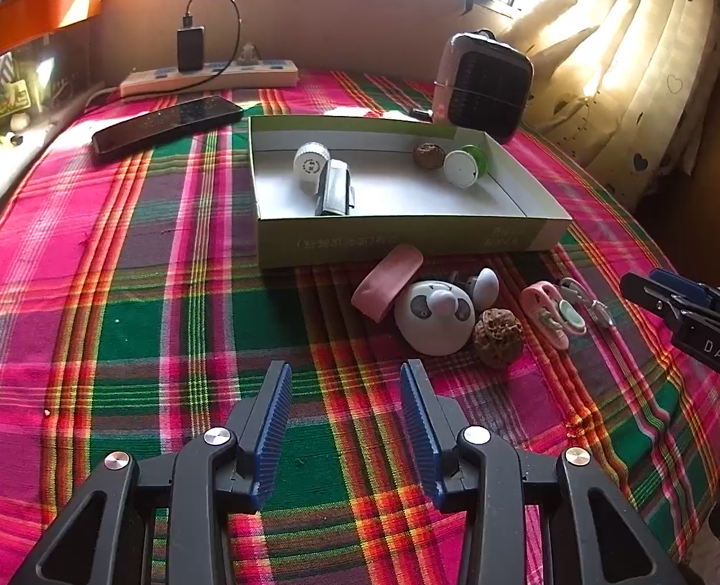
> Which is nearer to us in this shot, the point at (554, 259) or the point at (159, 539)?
point at (159, 539)
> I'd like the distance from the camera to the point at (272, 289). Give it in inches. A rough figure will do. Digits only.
7
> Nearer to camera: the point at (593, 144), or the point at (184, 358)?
point at (184, 358)
